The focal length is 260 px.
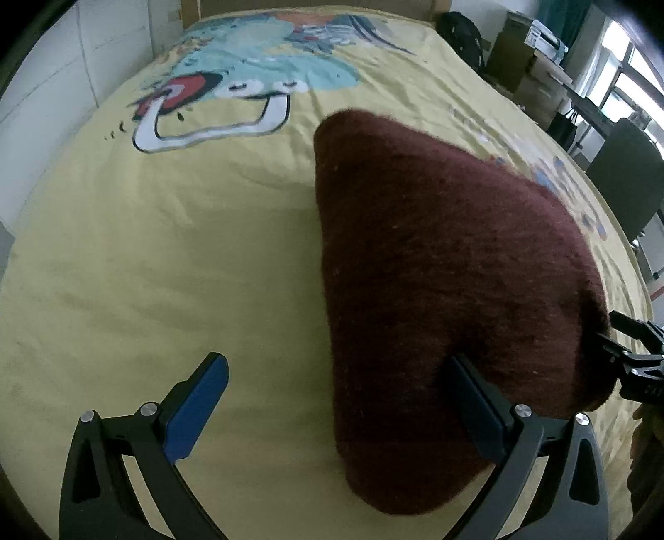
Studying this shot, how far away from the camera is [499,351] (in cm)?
9.7

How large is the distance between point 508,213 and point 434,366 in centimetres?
9.6

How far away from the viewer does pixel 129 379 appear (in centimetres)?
12.8

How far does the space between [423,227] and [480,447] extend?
0.096m

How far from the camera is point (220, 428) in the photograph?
127 mm

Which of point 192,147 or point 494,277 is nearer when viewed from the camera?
point 494,277

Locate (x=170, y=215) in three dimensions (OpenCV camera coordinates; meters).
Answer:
(-0.146, -0.057, 0.191)

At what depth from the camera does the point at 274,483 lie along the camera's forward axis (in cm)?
11.6

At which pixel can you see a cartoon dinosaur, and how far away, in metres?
(249,79), 0.340 metres

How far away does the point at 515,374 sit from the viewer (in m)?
0.092

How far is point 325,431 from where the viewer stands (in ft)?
0.445

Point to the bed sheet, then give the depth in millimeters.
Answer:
(145, 258), 170 millimeters

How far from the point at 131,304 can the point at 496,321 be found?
0.781 ft

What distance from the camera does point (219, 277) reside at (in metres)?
0.171

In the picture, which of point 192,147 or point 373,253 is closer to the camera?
point 373,253

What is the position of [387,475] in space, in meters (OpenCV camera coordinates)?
(0.024, 0.088, 0.088)

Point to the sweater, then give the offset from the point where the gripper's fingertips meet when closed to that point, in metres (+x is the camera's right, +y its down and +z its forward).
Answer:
(436,266), offset (0.046, -0.040, -0.025)

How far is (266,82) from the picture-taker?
0.334 metres

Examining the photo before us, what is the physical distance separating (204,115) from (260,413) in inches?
14.49

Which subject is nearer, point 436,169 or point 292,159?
point 436,169
